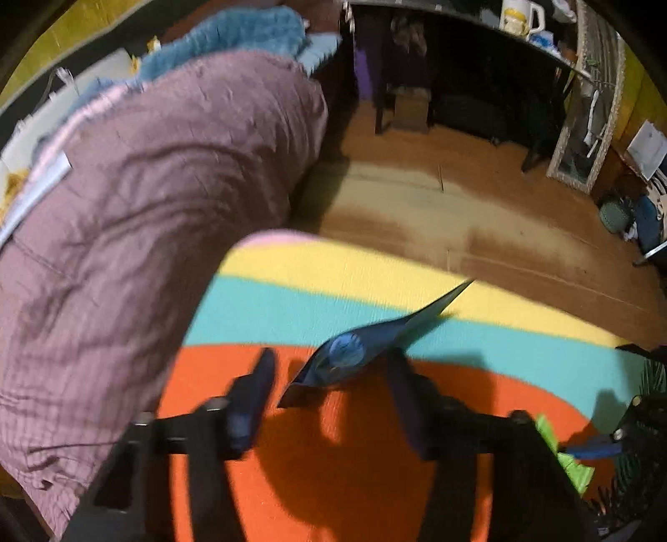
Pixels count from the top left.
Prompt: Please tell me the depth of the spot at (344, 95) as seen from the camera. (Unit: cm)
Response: about 124.3 cm

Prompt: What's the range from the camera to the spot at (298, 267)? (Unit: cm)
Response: about 17.5 cm

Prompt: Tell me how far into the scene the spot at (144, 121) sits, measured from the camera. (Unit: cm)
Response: about 27.7 cm

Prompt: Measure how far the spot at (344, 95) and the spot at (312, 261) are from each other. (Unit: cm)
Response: about 158.6 cm

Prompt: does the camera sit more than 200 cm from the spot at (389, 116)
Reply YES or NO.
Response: NO

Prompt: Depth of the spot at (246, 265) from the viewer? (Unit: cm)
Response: about 17.8 cm

